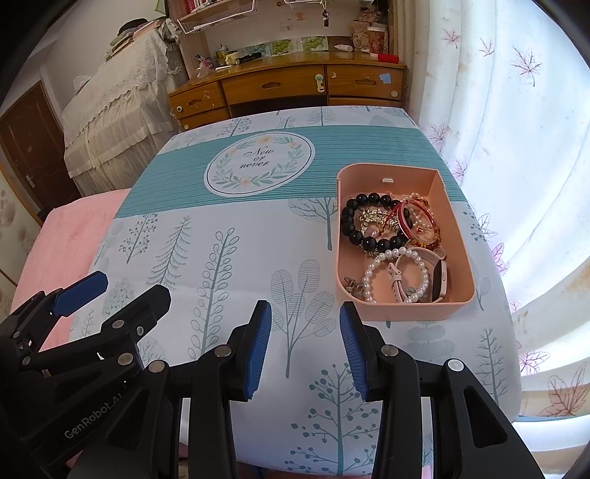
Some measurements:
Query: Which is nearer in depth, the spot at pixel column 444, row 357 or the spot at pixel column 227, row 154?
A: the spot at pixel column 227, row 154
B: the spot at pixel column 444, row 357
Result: B
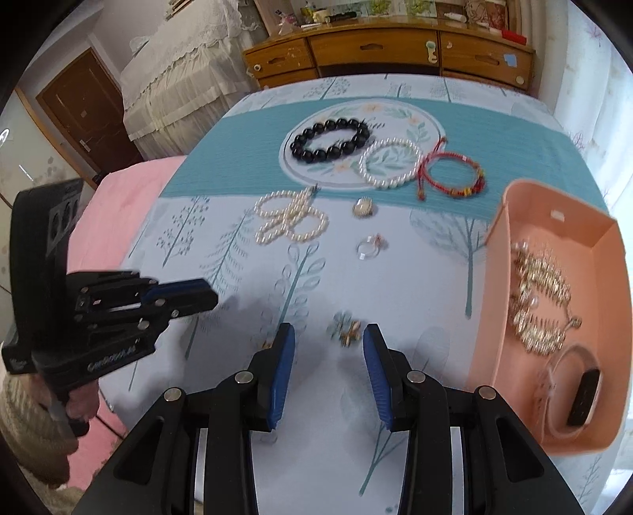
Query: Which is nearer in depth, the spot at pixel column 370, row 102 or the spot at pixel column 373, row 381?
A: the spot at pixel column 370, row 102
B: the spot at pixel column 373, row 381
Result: B
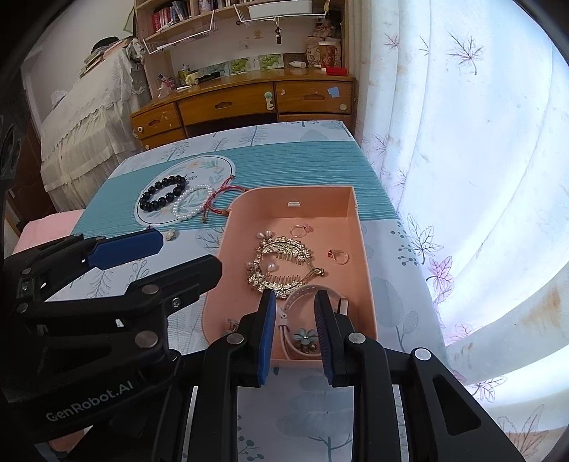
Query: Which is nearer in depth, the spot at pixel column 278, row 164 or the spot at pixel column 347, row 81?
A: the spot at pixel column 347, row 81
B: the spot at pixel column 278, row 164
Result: B
